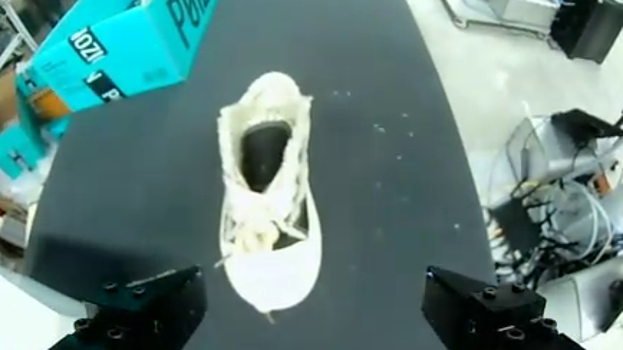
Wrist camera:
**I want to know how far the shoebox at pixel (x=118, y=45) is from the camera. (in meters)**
Maybe 0.363 meters.

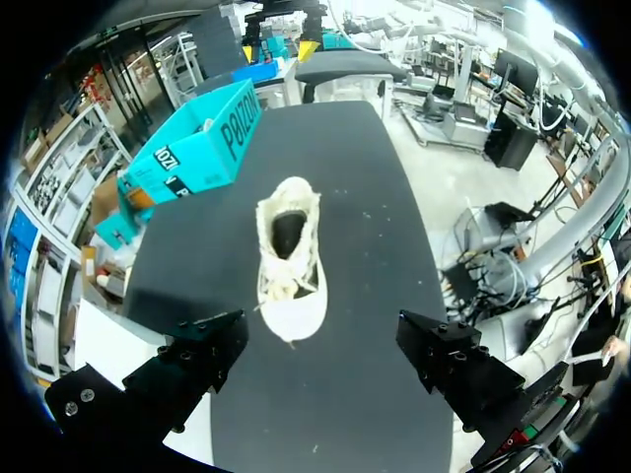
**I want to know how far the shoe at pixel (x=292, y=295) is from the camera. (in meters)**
Maybe 0.245 meters.

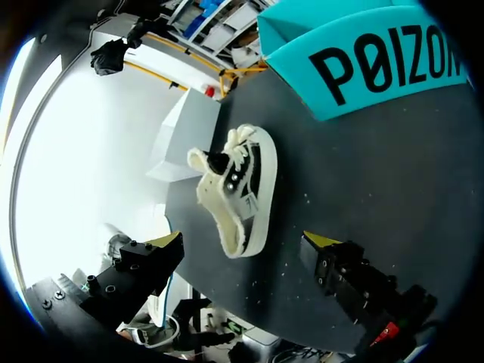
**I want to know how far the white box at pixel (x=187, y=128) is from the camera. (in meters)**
Maybe 0.469 meters.

